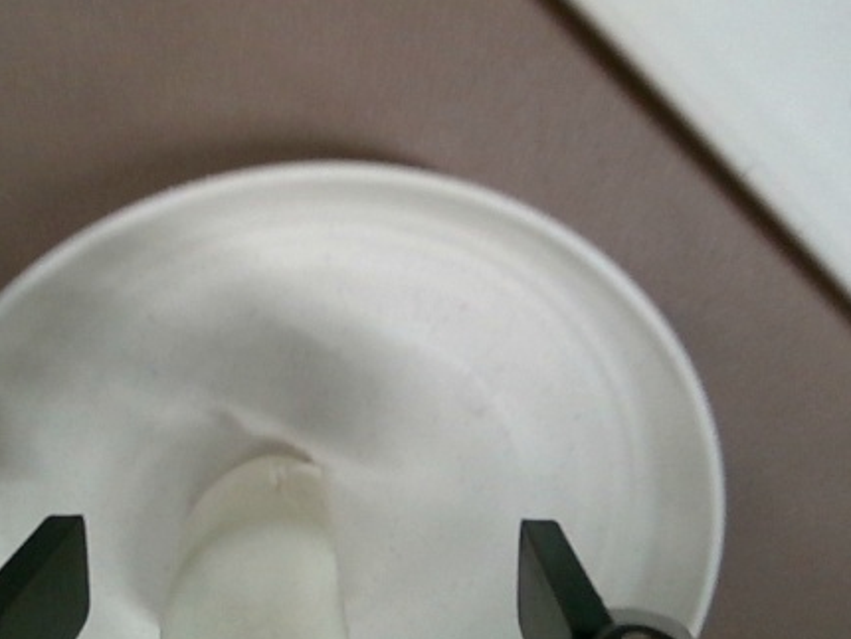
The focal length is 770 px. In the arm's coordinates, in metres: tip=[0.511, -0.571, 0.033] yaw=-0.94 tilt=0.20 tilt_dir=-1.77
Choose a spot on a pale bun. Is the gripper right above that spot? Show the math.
Pale bun: pixel (260, 616)
Where the gripper would land: (302, 567)
Offset right in the image ≈ -0.010 m
Offset up in the image ≈ 0.001 m
Image right, in the arm's axes = (cos(yaw), sin(yaw)) = (cos(-0.94), sin(-0.94)) = (0.590, -0.808)
Image up, in the arm's axes = (-sin(yaw), cos(yaw)) = (0.808, 0.590)
Move = offset right · image right + offset up · image up = -0.010 · (0.590, -0.808) + 0.001 · (0.808, 0.590) = (-0.005, 0.009) m
Target = tip + move = (0.511, -0.571) + (-0.005, 0.009) = (0.506, -0.562) m
Distance to move = √((-0.005)² + 0.009²) = 0.010 m
Lined up (within 0.02 m)? 0.010 < 0.02, so yes
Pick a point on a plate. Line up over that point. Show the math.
Plate: pixel (305, 202)
Where the gripper would land: (302, 567)
Offset right in the image ≈ 0.005 m
Offset up in the image ≈ 0.076 m
Image right, in the arm's axes = (cos(yaw), sin(yaw)) = (cos(-0.94), sin(-0.94)) = (0.590, -0.808)
Image up, in the arm's axes = (-sin(yaw), cos(yaw)) = (0.808, 0.590)
Move = offset right · image right + offset up · image up = 0.005 · (0.590, -0.808) + 0.076 · (0.808, 0.590) = (0.064, 0.041) m
Target = tip + move = (0.511, -0.571) + (0.064, 0.041) = (0.575, -0.530) m
Distance to move = √(0.064² + 0.041²) = 0.076 m
Already lined up (within 0.02 m)? 0.076 ≥ 0.02, so no
